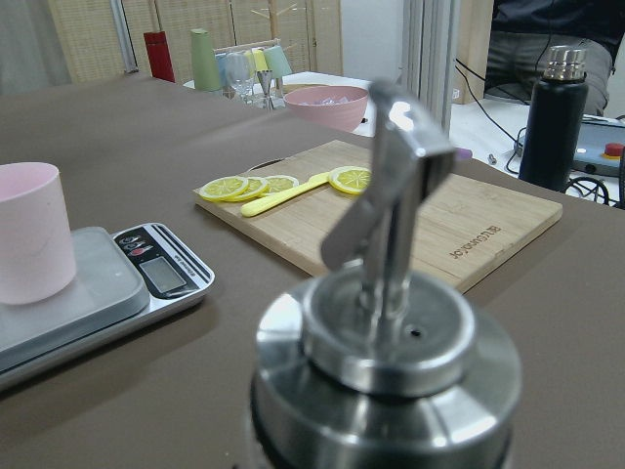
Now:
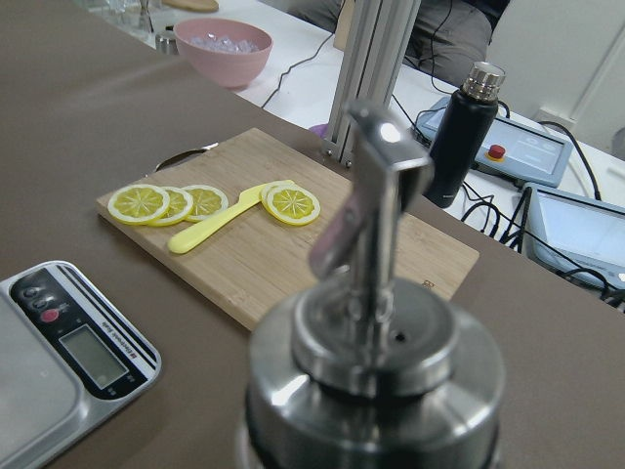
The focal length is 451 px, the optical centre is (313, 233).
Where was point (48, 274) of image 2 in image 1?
[143, 229]
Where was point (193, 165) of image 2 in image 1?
[276, 166]
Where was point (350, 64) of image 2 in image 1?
[408, 57]
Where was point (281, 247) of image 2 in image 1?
[342, 210]
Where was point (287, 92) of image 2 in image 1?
hidden
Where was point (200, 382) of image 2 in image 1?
[250, 303]
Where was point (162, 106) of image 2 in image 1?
[262, 139]
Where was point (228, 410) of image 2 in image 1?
hidden
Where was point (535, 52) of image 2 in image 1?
out of view
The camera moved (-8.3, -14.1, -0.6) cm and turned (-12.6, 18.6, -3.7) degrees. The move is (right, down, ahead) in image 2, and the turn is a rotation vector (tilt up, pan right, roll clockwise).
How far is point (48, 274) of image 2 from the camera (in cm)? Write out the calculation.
In image 1: (143, 229)
Lens distortion: small
Without the rotation = (143, 229) rotated by (12.6, -18.6, 3.7) degrees = (-62, 96)
Disparity in y = 96 - 274 = -178 px
Pixels from centre = 96 - 233 = -137 px
Depth = (focal length * move down - pixels from centre * move ahead) / disparity = (451 * (-14.1) - (-137) * (-0.6)) / (-178) = (-6359.1 - 82.2) / (-178) = -6441.3 / (-178) = 36.2 cm
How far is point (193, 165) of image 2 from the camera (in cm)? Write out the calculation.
In image 1: (276, 166)
Lens distortion: small
Without the rotation = (276, 166) rotated by (12.6, -18.6, 3.7) degrees = (119, 40)
Disparity in y = 40 - 165 = -125 px
Pixels from centre = 40 - 233 = -193 px
Depth = (focal length * move down - pixels from centre * move ahead) / disparity = (451 * (-14.1) - (-193) * (-0.6)) / (-125) = (-6359.1 - 115.8) / (-125) = -6474.9 / (-125) = 51.8 cm
